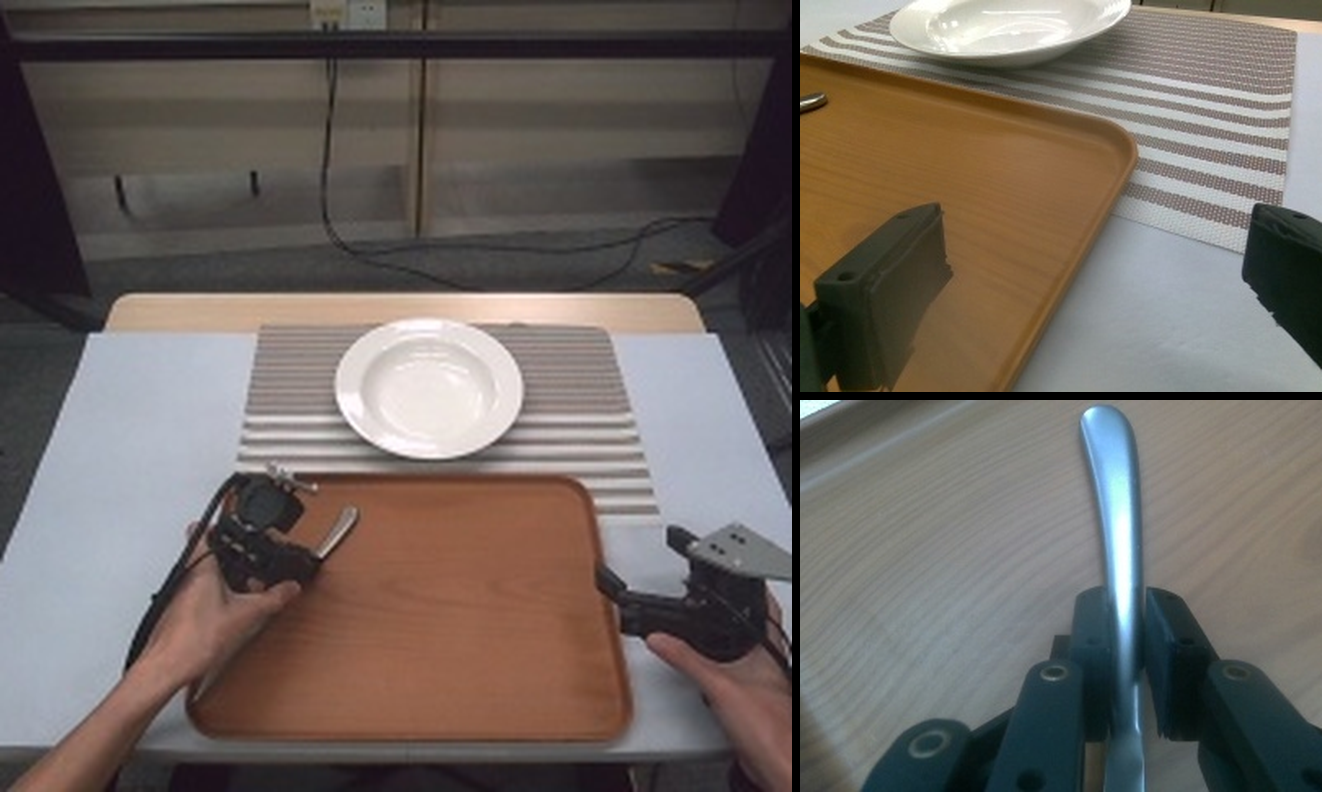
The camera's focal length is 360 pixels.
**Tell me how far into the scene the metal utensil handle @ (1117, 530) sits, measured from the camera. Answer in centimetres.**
10.1 cm

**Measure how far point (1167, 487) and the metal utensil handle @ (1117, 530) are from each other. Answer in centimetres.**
3.6 cm

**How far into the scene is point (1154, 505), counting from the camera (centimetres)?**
12.2 cm

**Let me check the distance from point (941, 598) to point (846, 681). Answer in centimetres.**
3.6 cm

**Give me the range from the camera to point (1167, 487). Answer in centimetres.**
12.3 cm

